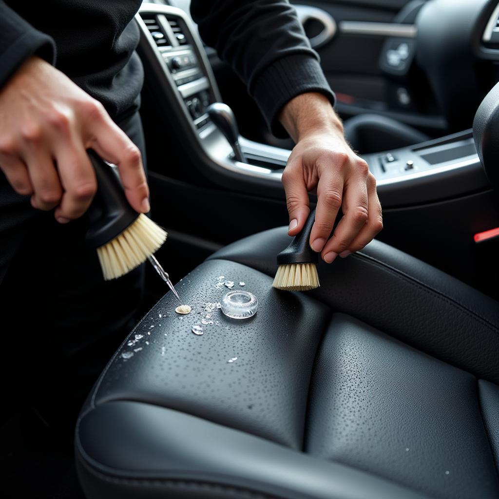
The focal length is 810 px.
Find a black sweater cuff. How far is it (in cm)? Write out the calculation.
Position in the image: (288, 86)
Endpoints: (260, 107), (317, 63)
Apparent span = √((317 − 260)² + (107 − 63)²) = 72 px
Physical span ≈ 9.2 cm
Depth = focal length × physical span ÷ apparent span = 810 × 9.2 ÷ 72 = 103.5 cm
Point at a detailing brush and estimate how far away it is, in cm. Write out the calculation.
Position in the image: (119, 225)
Endpoints: (90, 149), (131, 269)
Apparent span = √((131 − 90)² + (269 − 149)²) = 127 px
Physical span ≈ 11.3 cm
Depth = focal length × physical span ÷ apparent span = 810 × 11.3 ÷ 127 = 72.1 cm
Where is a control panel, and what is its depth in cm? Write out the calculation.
Position in the image: (181, 62)
Endpoints: (158, 12), (208, 123)
Apparent span = √((208 − 158)² + (123 − 12)²) = 122 px
Physical span ≈ 19.6 cm
Depth = focal length × physical span ÷ apparent span = 810 × 19.6 ÷ 122 = 130.1 cm
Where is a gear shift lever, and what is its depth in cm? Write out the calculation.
Position in the image: (226, 126)
Endpoints: (214, 102), (245, 162)
Apparent span = √((245 − 214)² + (162 − 102)²) = 68 px
Physical span ≈ 10.4 cm
Depth = focal length × physical span ÷ apparent span = 810 × 10.4 ÷ 68 = 123.9 cm
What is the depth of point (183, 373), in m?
0.733
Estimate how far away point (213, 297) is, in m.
0.838
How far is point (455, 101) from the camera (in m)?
1.483
